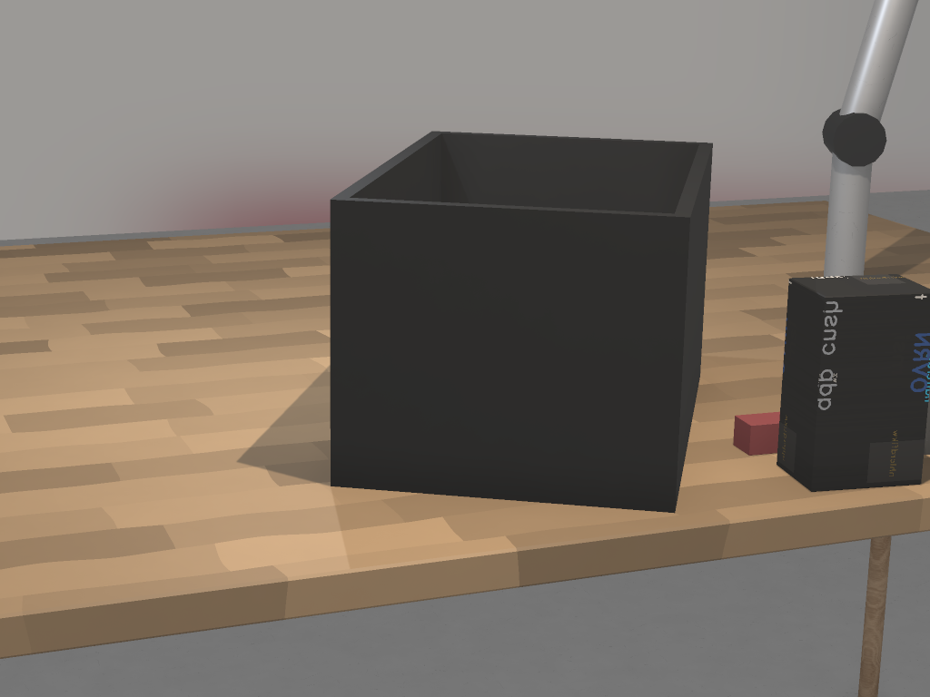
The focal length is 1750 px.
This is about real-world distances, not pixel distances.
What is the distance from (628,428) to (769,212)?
4.185 feet

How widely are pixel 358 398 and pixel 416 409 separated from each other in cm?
4.5

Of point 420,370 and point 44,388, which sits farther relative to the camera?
point 44,388

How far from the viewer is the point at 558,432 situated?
1.283m

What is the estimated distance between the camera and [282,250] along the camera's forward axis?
216.7 cm

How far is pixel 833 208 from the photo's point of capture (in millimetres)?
1813

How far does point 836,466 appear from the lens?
1.331m

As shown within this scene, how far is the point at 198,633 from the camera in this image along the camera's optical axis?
273.0cm

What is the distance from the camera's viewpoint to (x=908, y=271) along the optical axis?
6.935ft

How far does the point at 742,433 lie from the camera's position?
56.06 inches

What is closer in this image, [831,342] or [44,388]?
[831,342]

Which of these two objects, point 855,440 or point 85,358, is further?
point 85,358

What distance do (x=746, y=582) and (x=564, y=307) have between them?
5.950 feet

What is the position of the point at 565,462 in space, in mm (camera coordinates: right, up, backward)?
(74, -84, -1288)

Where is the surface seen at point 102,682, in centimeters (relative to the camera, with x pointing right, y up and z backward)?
(-53.1, -48.8, -256.1)

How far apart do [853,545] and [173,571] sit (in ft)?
7.187

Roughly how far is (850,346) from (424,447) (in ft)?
1.074

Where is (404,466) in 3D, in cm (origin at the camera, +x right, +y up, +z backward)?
(-4.5, -8.9, -131.1)

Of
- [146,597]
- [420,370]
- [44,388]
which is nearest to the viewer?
[146,597]

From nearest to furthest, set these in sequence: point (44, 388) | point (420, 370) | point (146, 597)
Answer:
point (146, 597) → point (420, 370) → point (44, 388)

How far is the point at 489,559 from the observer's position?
1202 mm

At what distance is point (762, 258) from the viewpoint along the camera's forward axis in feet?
7.140

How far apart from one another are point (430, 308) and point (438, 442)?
10.3 centimetres
